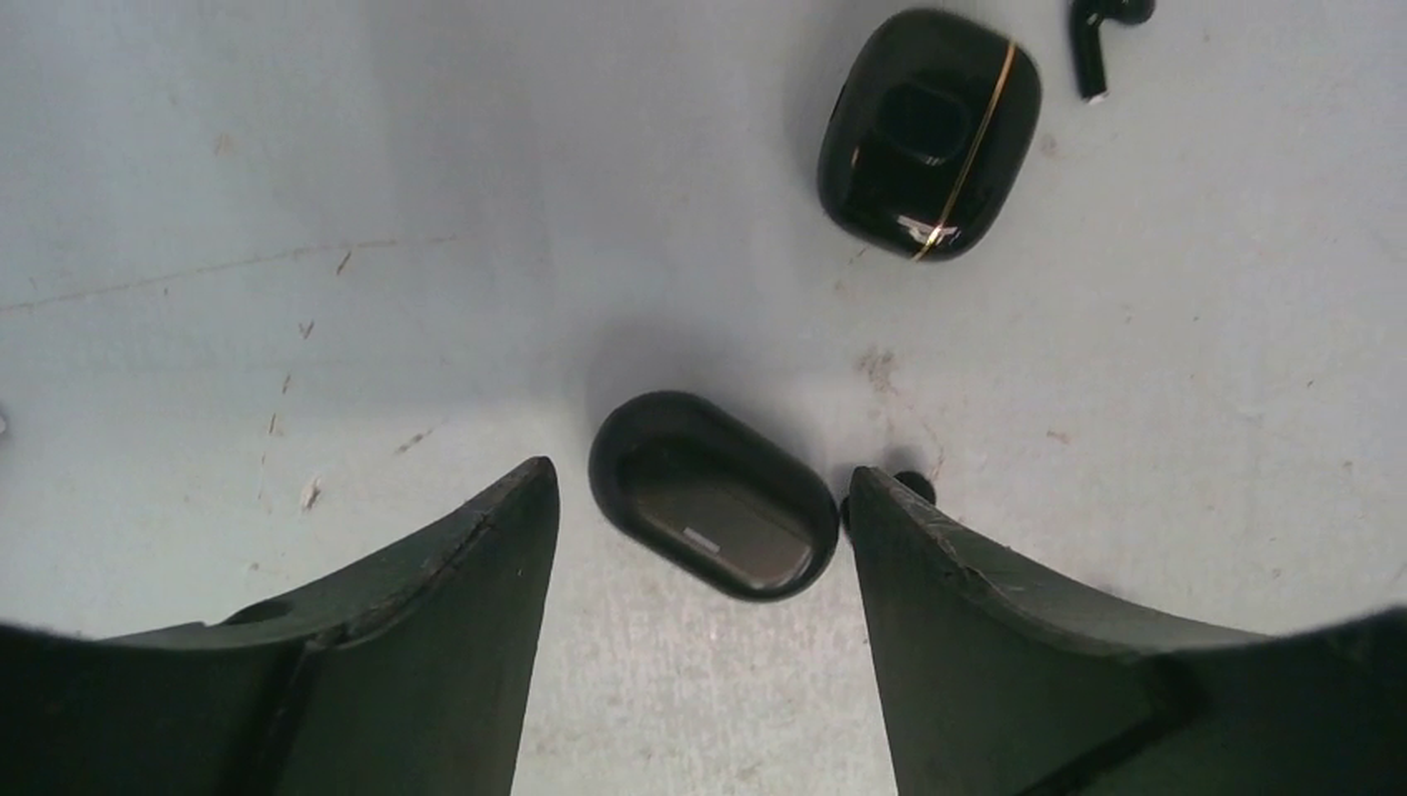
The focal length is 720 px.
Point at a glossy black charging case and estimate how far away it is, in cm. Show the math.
Pixel: (929, 131)
Opposite edges: (837, 98), (1018, 170)
Size in pixels = √((1018 − 837)² + (170 − 98)²) = 195 px
Physical size ≈ 4.4 cm
Distance = focal length × physical size ÷ size in pixels = 720 × 4.4 ÷ 195 = 16.2 cm
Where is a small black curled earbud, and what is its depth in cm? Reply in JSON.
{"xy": [1092, 65], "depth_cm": 17.4}
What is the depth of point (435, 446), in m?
0.186
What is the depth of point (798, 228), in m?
0.181
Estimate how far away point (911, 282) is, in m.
0.186
